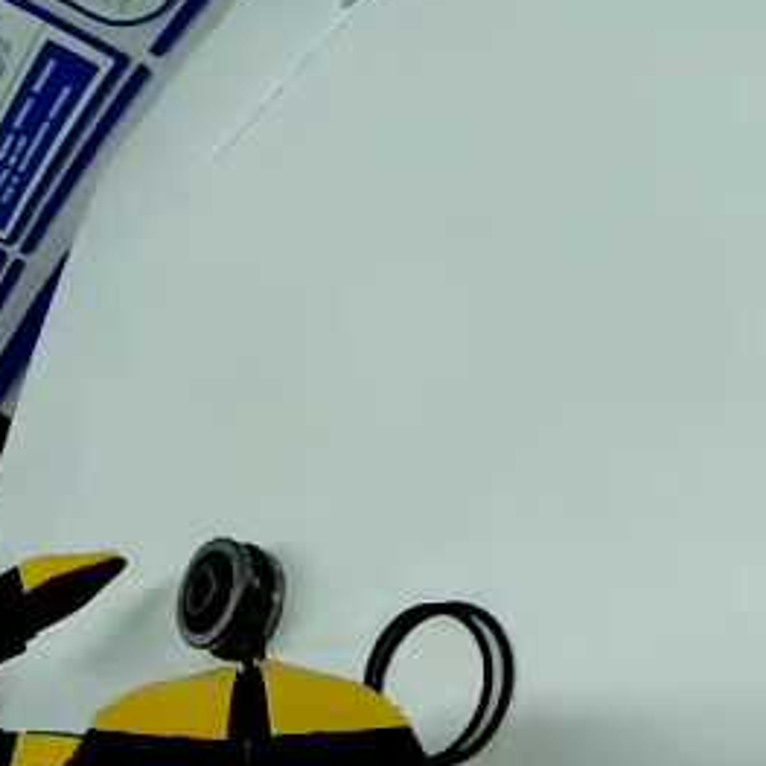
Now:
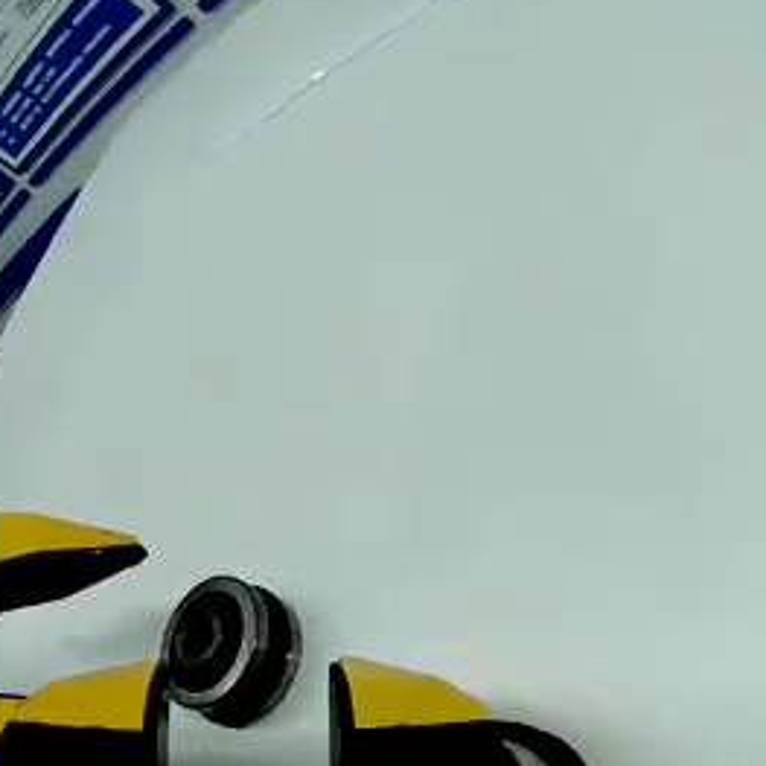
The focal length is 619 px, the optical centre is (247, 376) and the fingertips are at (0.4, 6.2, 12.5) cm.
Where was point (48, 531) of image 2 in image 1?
[61, 564]
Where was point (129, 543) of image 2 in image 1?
[112, 557]
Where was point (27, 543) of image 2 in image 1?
[45, 573]
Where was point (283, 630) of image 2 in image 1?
[268, 574]
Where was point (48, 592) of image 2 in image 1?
[62, 611]
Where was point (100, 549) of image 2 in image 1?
[93, 566]
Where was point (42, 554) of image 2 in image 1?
[56, 579]
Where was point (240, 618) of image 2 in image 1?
[230, 570]
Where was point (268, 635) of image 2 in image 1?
[253, 578]
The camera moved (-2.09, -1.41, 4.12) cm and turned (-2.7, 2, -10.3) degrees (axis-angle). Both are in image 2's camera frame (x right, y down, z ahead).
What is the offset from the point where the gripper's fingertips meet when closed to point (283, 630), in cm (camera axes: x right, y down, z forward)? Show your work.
Same point in image 1: (268, 574)
Lens distortion: too large to triangulate
Depth by eye ≈ 15.9 cm
Right of the camera ≈ 1.0 cm
Down from the camera ≈ 7.0 cm
Offset = (right, down, depth) - fingertips = (1.0, 7.0, 15.9) - (0.4, 6.2, 12.5) = (0.6, 0.8, 3.4) cm
Between the fingers? no
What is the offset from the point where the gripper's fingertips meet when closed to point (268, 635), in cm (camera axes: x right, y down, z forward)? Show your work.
Same point in image 1: (253, 578)
Lens distortion: too large to triangulate
Depth by eye ≈ 15.4 cm
Right of the camera ≈ 0.5 cm
Down from the camera ≈ 6.9 cm
Offset = (right, down, depth) - fingertips = (0.5, 6.9, 15.4) - (0.4, 6.2, 12.5) = (0.1, 0.7, 2.9) cm
Between the fingers? no
